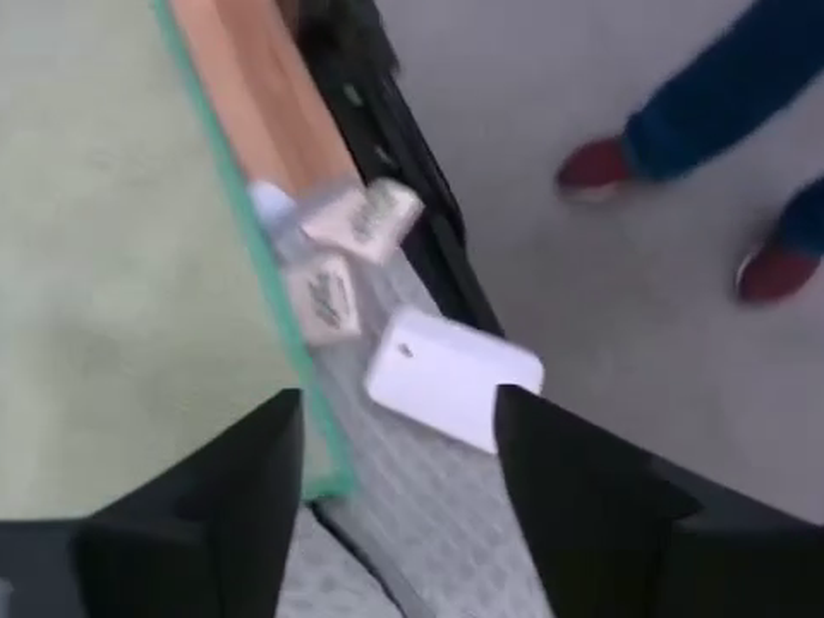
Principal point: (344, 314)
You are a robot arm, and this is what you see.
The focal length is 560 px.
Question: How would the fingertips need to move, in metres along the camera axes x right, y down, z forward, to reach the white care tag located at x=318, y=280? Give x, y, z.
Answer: [-0.019, -0.031, 0.086]

